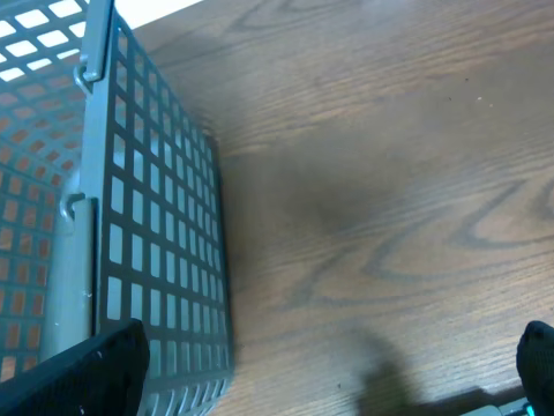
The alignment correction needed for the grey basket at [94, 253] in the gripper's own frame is 0.13 m to the left and 0.04 m down.
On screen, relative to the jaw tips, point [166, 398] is lower.
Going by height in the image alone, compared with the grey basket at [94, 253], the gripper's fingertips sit lower.
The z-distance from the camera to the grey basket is 0.20 m.
